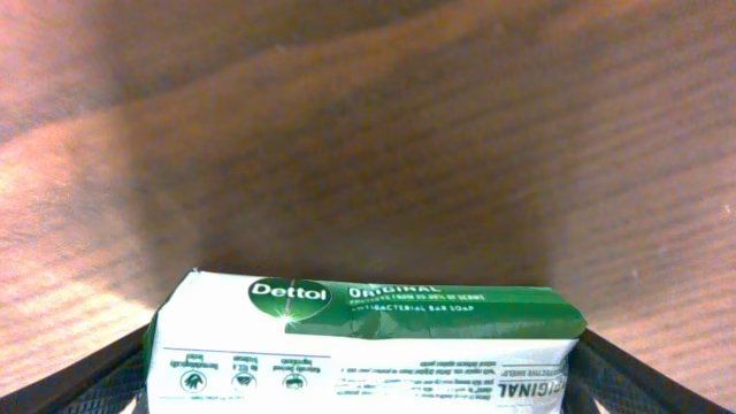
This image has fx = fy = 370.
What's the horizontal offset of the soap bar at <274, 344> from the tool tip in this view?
0.017 m left
